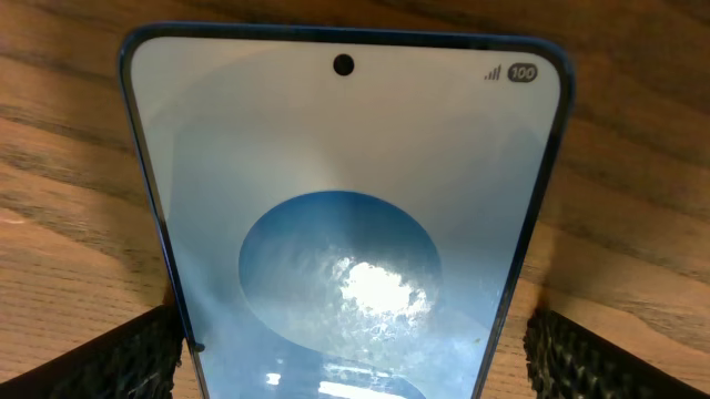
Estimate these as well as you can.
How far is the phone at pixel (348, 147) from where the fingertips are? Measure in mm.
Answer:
52
